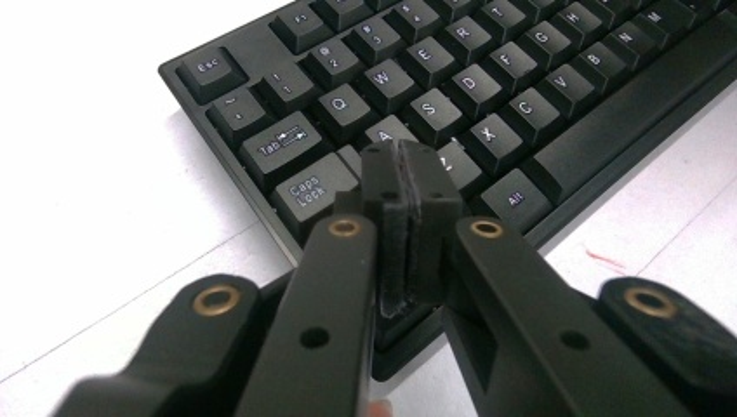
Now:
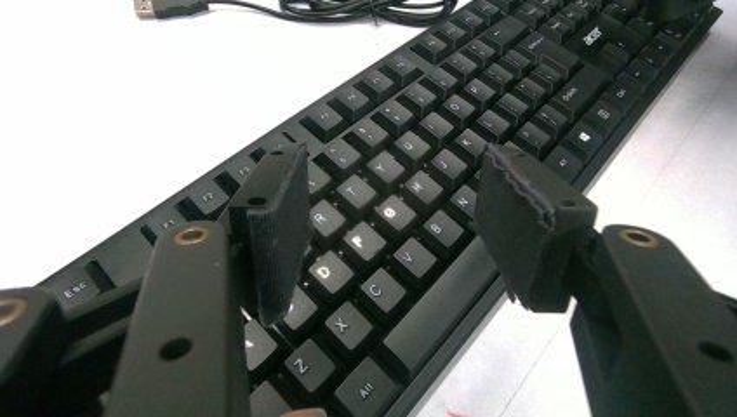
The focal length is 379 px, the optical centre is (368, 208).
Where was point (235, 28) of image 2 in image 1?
out of view
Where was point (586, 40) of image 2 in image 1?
out of view
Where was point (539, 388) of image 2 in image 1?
[696, 246]
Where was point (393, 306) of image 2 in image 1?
[544, 127]
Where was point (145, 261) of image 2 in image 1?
[275, 53]
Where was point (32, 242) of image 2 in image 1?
[154, 40]
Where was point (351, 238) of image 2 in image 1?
[498, 56]
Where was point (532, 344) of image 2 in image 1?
[688, 204]
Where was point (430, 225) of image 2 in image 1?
[587, 54]
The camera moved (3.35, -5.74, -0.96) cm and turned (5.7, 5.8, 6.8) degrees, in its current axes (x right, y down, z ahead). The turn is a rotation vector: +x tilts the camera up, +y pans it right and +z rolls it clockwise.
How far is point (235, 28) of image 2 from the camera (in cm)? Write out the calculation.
Same point in image 1: out of view, so can't triangulate
Depth by eye ≈ 24.8 cm
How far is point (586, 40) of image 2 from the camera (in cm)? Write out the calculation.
Same point in image 1: out of view, so can't triangulate
Depth by eye ≈ 24.2 cm
